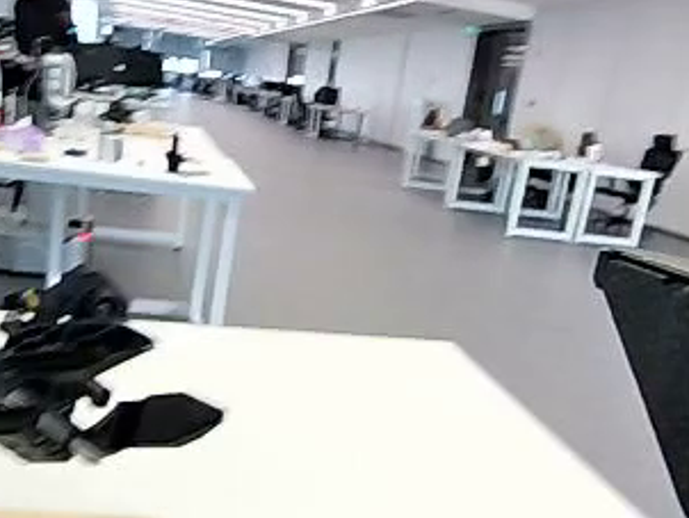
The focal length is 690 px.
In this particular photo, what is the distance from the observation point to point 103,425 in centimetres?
35.9

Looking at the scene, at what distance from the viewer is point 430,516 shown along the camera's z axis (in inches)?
22.98

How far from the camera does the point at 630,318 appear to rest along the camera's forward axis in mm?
93

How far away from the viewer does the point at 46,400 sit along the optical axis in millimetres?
331

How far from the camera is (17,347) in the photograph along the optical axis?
0.327 m
